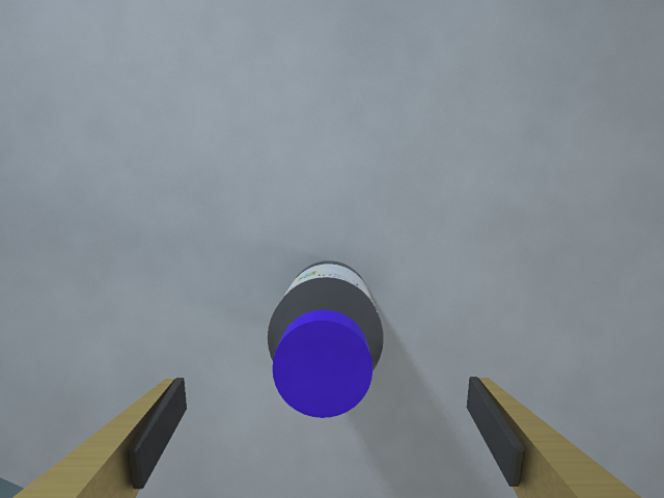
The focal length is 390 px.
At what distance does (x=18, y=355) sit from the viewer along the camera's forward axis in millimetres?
219

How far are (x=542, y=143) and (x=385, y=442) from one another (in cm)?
18.2

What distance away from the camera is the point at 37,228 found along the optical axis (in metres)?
0.213

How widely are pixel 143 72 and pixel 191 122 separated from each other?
0.035 meters

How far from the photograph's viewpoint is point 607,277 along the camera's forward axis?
0.211 m

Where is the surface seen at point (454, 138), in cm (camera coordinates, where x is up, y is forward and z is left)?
(5.8, 20.6, -6.4)

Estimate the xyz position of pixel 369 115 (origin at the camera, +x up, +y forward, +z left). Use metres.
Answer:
(0.069, 0.206, -0.020)

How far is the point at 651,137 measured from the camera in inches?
8.06

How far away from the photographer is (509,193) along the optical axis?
20.8cm

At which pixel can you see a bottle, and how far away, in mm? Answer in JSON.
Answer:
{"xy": [325, 340], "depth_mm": 117}

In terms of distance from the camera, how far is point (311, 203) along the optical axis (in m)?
0.210

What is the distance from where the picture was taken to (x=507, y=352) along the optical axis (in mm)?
215

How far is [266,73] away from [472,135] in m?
0.112

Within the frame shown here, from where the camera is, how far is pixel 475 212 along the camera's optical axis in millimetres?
209

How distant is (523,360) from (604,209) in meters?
0.091
